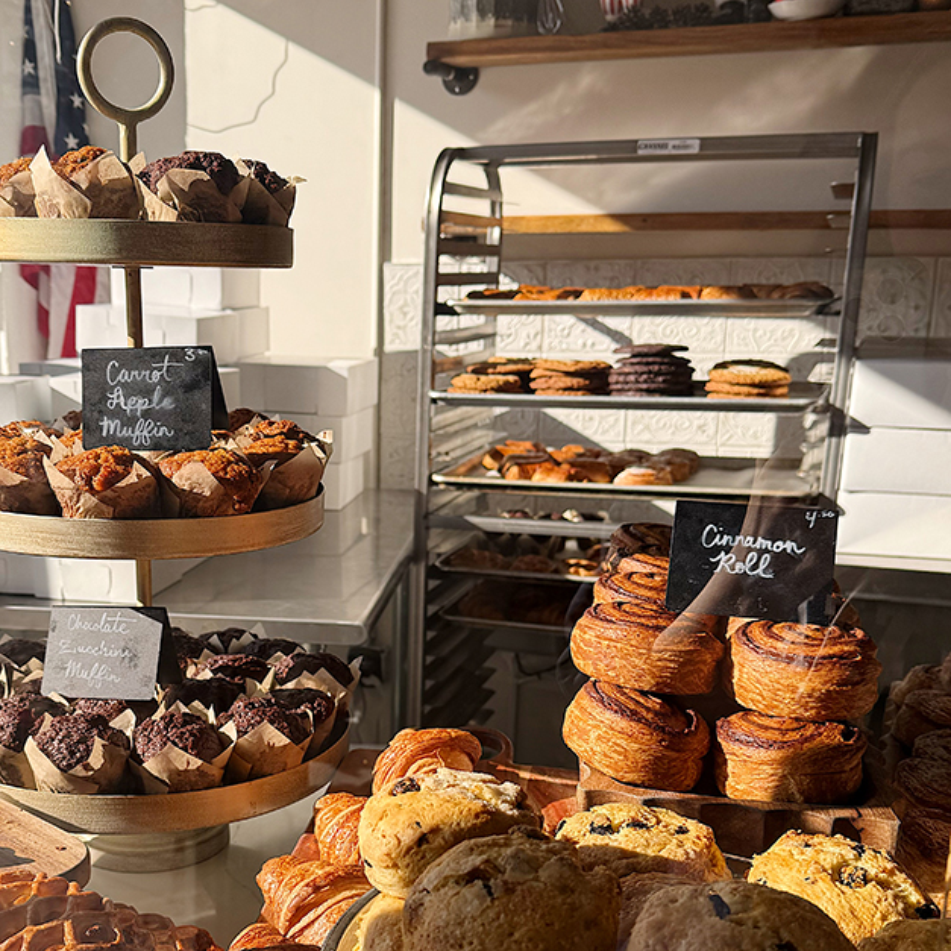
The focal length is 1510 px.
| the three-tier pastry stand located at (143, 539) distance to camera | 0.989 m |
